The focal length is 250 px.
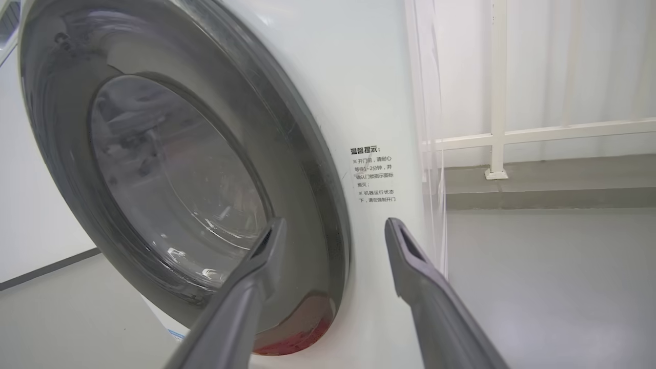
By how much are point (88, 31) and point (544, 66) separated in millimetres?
1111

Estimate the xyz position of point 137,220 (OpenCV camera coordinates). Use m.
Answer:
(-0.300, 0.061, 0.396)

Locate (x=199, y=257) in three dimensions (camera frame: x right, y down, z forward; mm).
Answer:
(-206, 123, 411)

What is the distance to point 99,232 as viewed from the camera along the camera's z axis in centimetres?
38.3

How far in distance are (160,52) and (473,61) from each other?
3.169ft

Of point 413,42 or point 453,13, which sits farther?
point 453,13

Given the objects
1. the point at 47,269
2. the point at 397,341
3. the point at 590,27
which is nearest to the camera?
the point at 397,341

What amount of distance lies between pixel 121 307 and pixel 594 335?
1322mm

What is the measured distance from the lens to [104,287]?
1007mm

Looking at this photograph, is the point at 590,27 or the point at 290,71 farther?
the point at 590,27

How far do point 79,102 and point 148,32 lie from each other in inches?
7.42

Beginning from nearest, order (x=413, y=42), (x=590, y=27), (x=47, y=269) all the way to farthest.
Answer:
1. (x=413, y=42)
2. (x=590, y=27)
3. (x=47, y=269)

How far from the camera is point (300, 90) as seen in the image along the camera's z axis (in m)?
0.181

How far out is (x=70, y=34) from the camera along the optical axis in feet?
0.664

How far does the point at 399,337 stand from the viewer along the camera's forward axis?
25.7 cm

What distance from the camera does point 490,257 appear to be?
2.280 ft

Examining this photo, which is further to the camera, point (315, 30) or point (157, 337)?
point (157, 337)

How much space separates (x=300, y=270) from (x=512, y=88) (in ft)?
3.256

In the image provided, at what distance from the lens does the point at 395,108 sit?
0.162 m

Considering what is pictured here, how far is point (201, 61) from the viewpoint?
0.170 meters

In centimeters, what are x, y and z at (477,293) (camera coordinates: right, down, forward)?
(37.2, 27.4, 60.9)

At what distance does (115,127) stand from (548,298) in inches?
34.53

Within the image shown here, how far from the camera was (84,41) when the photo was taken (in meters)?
0.205
